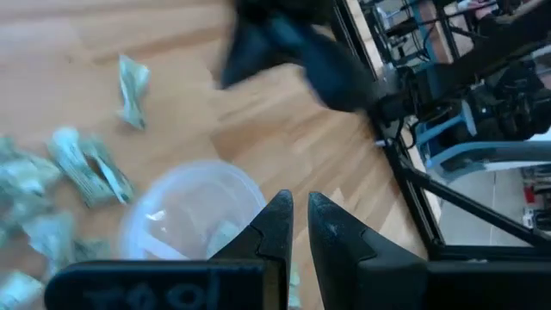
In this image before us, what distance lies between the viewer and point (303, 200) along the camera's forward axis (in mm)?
392

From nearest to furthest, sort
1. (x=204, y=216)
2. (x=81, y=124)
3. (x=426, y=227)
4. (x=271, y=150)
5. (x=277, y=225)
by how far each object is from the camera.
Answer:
(x=277, y=225) → (x=81, y=124) → (x=204, y=216) → (x=271, y=150) → (x=426, y=227)

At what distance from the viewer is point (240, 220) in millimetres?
312

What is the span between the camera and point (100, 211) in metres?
0.221

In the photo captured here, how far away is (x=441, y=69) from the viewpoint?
0.480m

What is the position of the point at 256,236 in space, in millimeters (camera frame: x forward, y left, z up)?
(69, 5, -19)

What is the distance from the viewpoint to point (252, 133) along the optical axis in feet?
1.151

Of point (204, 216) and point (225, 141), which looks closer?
point (204, 216)

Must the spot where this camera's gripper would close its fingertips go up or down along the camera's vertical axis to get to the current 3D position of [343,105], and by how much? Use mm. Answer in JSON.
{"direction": "up", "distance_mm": 52}

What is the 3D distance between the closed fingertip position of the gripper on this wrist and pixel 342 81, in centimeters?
8.5

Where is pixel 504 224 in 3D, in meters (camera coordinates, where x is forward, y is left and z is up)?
(0.553, -0.454, -0.133)

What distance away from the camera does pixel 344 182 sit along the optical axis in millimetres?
476

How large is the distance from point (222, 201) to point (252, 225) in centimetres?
23.4

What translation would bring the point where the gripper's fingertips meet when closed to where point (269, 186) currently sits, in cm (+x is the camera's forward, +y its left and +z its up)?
(24.3, 2.1, -1.6)

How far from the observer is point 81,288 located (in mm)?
36

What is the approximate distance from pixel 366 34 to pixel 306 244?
0.517m

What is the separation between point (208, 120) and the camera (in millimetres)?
309

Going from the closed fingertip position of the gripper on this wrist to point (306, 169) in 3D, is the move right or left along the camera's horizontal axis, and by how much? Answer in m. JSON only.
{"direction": "right", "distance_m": 0.033}

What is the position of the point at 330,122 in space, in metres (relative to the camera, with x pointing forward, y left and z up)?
(0.479, -0.090, 0.061)

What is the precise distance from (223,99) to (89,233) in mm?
190

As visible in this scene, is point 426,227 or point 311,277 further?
point 426,227

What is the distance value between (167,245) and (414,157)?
1.940 feet

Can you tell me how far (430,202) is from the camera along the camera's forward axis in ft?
2.359

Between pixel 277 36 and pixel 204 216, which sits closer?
pixel 277 36

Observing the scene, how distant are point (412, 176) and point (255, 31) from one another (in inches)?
20.94

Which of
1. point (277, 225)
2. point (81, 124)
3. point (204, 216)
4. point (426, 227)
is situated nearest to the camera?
point (277, 225)
